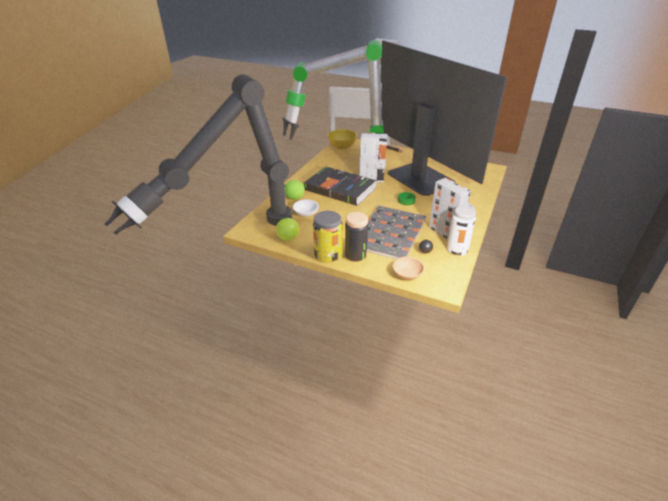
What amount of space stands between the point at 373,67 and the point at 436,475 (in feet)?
5.024

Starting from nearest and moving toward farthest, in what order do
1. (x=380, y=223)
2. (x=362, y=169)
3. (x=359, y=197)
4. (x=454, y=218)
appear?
(x=454, y=218) < (x=380, y=223) < (x=359, y=197) < (x=362, y=169)

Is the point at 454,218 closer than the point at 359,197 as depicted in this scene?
Yes

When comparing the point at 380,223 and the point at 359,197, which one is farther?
the point at 359,197

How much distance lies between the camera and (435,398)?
196.0 centimetres

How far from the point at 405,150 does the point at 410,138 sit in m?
0.233

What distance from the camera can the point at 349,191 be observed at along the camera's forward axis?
1499 millimetres

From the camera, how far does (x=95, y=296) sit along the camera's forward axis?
251.3cm

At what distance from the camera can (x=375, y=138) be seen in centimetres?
151.6

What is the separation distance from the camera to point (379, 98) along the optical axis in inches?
59.66

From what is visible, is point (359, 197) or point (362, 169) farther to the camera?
point (362, 169)

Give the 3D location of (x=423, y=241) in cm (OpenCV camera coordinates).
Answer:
(26.1, -3.0, 125.0)

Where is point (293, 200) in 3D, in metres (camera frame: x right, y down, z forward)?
(-0.138, -0.177, 1.516)

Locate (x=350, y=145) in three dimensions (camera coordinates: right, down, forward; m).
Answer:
(0.071, -0.443, 1.824)

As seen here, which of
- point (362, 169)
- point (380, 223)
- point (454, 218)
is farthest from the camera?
point (362, 169)

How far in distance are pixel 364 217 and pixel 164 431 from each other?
1.345 meters

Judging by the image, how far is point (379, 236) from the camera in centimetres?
132.5

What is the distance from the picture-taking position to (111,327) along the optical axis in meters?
2.324

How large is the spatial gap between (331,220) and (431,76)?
62.7 centimetres

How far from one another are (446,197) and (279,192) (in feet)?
1.639

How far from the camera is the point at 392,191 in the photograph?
156.1 cm

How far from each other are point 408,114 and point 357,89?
1354mm

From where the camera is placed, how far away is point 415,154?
156.8cm
